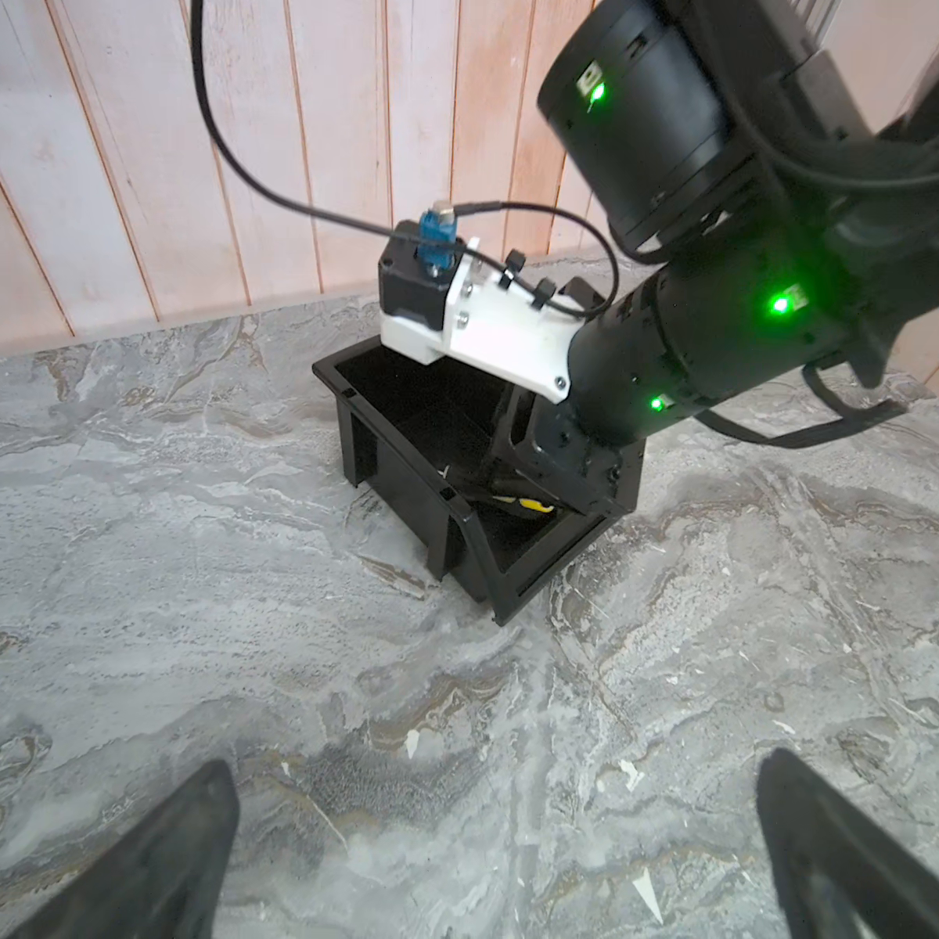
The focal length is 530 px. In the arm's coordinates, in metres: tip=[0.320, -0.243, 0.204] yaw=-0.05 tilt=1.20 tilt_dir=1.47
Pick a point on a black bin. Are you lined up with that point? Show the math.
Black bin: at (477, 536)
Going straight down, the gripper lands at: (442, 900)
Error right in the picture ≈ 0.003 m
Error up in the picture ≈ 0.131 m
Picture right, in the arm's axes = (cos(yaw), sin(yaw)) = (cos(-0.05), sin(-0.05)) = (0.999, -0.050)
Picture up, in the arm's axes = (-sin(yaw), cos(yaw)) = (0.050, 0.999)
Move = error right × picture right + error up × picture up = 0.003 × (0.999, -0.050) + 0.131 × (0.050, 0.999) = (0.010, 0.131) m
New position = tip + move = (0.320, -0.243) + (0.010, 0.131) = (0.330, -0.112) m
Length of the move = √(0.010² + 0.131²) = 0.131 m
Lined up (within 0.02 m)? 0.131 ≥ 0.02, so no
